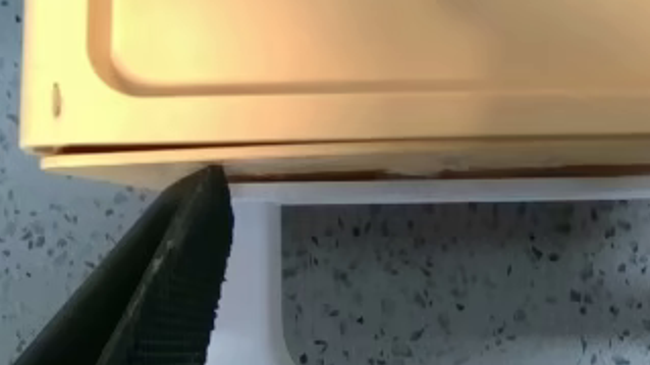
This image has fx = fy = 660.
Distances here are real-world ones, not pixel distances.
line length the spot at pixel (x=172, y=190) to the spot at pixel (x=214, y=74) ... 2.3 cm
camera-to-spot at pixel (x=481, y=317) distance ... 18.0 cm
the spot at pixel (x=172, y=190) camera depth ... 11.0 cm
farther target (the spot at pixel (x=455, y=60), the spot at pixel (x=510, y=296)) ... the spot at pixel (x=510, y=296)
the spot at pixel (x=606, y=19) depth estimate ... 11.1 cm
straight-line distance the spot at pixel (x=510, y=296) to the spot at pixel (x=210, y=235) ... 10.0 cm
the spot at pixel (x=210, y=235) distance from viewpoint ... 11.3 cm
